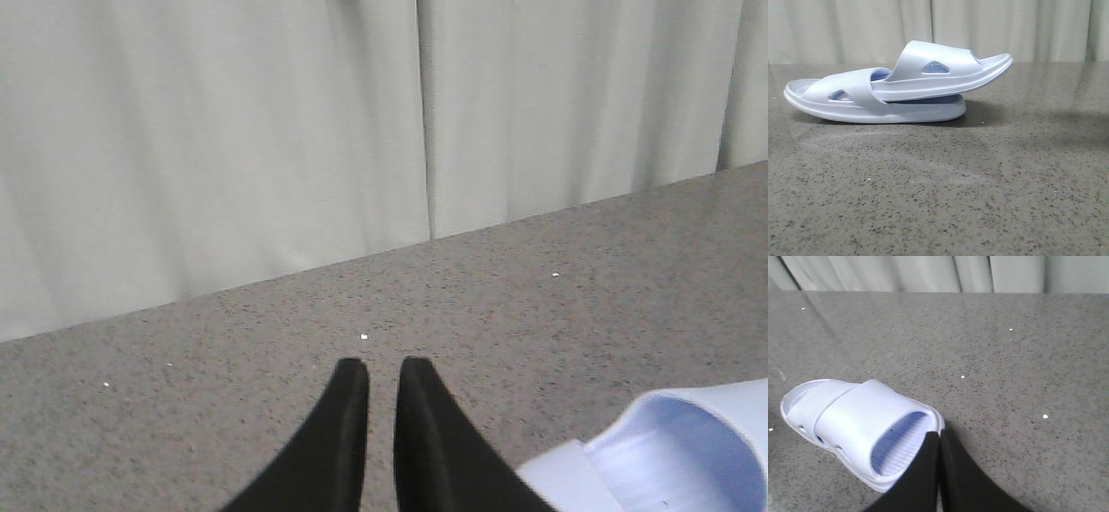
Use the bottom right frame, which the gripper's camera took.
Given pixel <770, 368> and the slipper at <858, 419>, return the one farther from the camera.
pixel <770, 368>
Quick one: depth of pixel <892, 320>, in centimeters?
56.6cm
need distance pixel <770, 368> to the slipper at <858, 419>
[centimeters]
42.5cm
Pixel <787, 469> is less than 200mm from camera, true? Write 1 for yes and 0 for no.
0
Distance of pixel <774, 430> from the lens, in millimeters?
421mm
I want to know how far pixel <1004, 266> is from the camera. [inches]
18.8in
